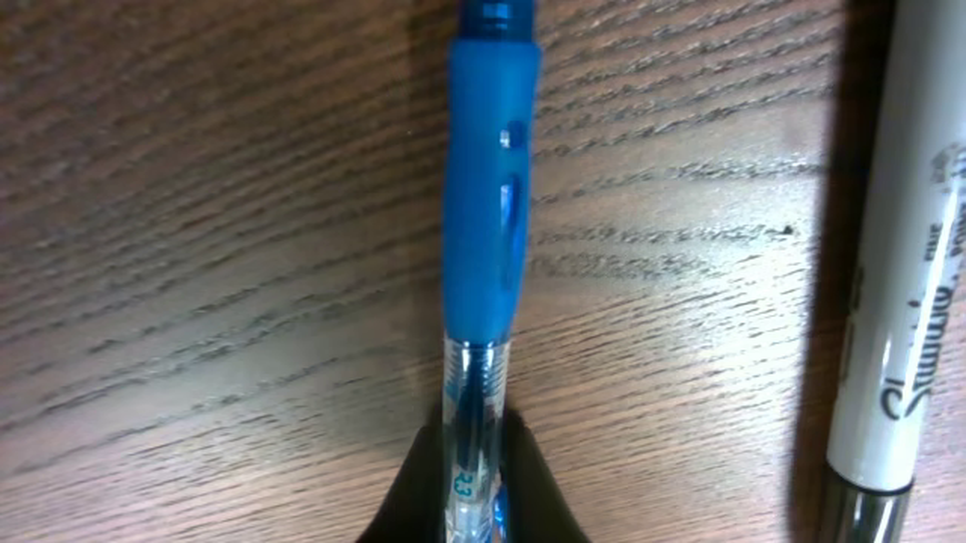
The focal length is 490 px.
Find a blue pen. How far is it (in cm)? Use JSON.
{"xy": [494, 53], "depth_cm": 5.9}
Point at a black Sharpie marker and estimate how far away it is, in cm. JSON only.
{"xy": [913, 227], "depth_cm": 6.6}
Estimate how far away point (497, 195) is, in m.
0.066
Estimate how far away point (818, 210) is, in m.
0.074
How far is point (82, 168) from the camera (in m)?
0.073
